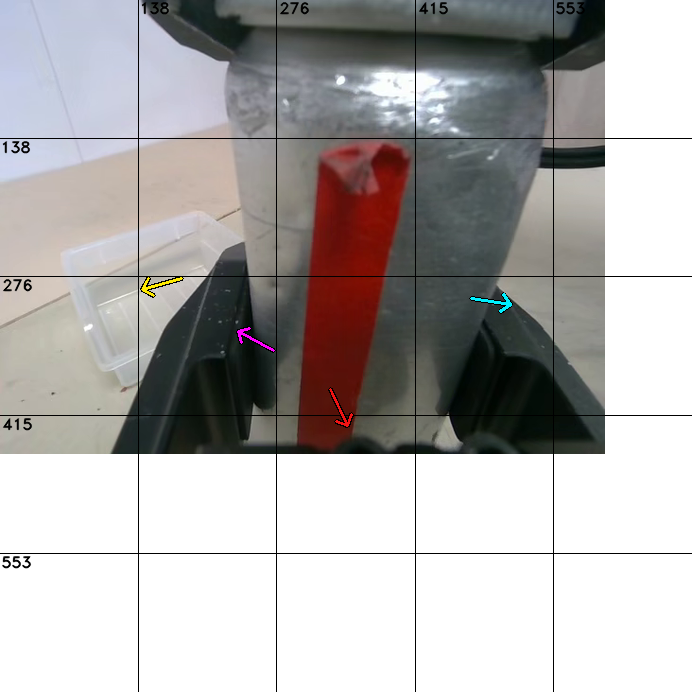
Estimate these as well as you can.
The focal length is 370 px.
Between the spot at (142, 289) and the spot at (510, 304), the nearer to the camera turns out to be the spot at (510, 304).
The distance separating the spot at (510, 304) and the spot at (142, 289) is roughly 26.4 centimeters.
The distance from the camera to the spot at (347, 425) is 6.7 centimeters.
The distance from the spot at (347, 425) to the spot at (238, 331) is 2.7 centimeters.
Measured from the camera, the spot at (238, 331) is 6.2 centimeters away.
